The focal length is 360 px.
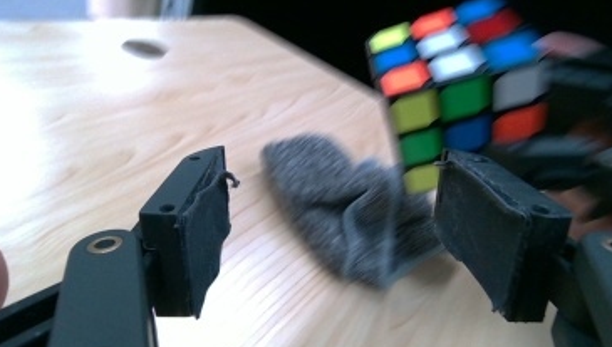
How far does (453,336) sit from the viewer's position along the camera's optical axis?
0.240 m

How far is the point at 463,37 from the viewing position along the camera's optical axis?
212 millimetres

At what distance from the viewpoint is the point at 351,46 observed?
4.338ft

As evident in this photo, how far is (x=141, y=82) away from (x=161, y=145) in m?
0.108

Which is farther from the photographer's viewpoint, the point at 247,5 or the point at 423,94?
the point at 247,5

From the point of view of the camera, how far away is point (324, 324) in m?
0.214

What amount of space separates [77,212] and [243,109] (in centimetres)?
20.8

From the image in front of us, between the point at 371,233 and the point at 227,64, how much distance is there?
31.7 cm

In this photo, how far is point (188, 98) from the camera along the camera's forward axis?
1.206 feet

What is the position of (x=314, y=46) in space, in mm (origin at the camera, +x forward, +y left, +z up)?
(1399, -32, 494)

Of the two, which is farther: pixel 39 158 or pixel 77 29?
pixel 77 29

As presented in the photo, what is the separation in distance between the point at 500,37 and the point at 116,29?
43.3cm

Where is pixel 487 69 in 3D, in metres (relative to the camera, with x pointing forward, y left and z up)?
(0.192, -0.095, 0.055)

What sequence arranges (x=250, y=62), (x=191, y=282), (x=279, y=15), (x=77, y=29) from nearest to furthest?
(x=191, y=282) < (x=77, y=29) < (x=250, y=62) < (x=279, y=15)

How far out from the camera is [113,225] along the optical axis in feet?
0.708

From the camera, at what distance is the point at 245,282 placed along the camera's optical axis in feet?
0.715

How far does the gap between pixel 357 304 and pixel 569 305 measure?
179 mm

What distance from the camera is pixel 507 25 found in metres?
0.207

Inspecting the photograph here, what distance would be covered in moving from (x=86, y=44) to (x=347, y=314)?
1.267 ft

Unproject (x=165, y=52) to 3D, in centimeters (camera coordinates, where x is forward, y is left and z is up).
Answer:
(43.6, 17.3, 14.8)

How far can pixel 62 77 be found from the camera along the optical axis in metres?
0.320

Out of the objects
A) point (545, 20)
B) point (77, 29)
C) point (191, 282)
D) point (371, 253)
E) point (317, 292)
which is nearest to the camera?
point (191, 282)

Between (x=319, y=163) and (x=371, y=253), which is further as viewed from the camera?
(x=319, y=163)
